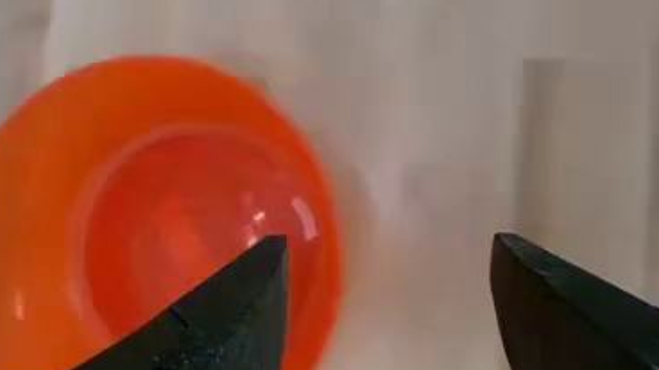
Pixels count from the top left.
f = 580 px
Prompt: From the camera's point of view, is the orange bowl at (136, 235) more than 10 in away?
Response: no

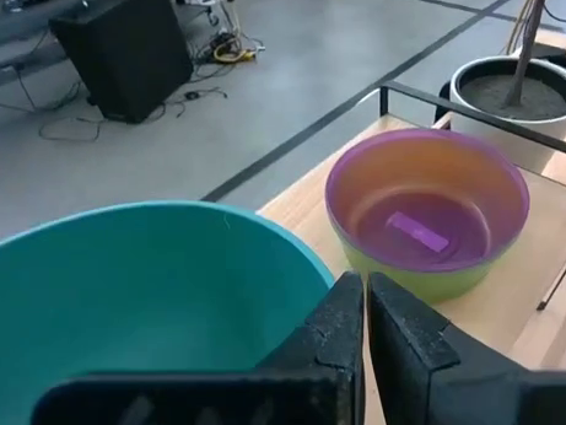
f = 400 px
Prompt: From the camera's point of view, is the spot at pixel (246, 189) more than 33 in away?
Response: yes

